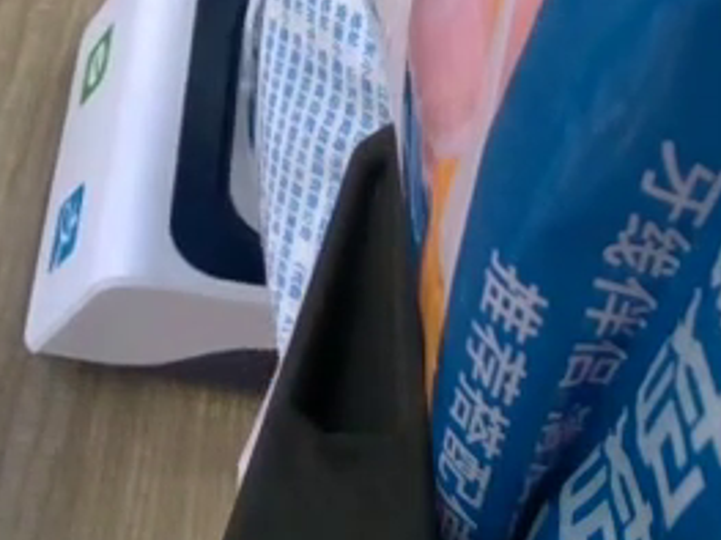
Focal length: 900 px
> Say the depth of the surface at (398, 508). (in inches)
about 3.0 in
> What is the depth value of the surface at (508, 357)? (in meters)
about 0.067 m
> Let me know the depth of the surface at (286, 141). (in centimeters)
about 13.7 cm
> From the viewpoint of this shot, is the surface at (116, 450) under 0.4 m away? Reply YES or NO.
YES
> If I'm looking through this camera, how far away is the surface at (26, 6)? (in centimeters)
about 23.0 cm
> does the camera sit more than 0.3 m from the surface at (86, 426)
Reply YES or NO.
NO
